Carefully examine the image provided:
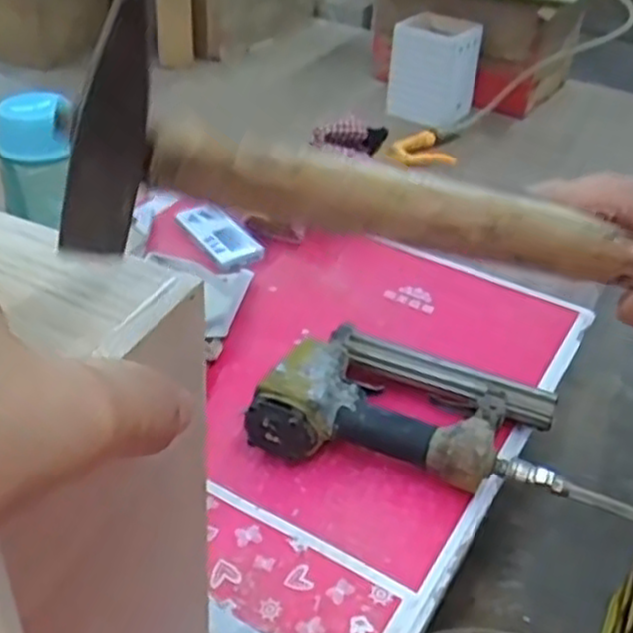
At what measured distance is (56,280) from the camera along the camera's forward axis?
0.725 ft

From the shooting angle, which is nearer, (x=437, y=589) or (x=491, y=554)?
(x=437, y=589)

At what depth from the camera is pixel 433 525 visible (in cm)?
58.0

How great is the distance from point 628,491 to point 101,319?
1570 mm

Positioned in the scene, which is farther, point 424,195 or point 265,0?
point 265,0

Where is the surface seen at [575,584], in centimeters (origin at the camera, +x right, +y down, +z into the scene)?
(44.4, 45.9, 130.6)

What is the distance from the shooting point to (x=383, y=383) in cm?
68.6

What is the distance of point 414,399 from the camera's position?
67.4 centimetres

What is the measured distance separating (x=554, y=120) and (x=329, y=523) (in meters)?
1.060

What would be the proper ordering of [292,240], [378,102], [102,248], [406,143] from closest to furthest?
[102,248] < [292,240] < [406,143] < [378,102]

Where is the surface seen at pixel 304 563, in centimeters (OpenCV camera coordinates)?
(-0.8, 17.7, 55.3)

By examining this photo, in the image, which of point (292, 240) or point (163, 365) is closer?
point (163, 365)

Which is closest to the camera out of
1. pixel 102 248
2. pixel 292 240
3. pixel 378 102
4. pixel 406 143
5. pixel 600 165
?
pixel 102 248

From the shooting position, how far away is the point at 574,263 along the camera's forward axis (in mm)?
231

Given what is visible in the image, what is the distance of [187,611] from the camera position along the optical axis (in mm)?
319

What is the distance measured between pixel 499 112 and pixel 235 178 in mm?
1189

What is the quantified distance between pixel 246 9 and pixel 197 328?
131.5cm

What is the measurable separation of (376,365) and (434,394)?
59 millimetres

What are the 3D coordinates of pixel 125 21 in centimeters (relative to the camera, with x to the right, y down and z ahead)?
(-4.1, -6.3, 16.0)

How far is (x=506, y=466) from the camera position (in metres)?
0.591

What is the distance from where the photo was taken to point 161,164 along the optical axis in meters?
0.188

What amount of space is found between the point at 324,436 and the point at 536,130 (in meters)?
0.824

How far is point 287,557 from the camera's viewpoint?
0.559 metres
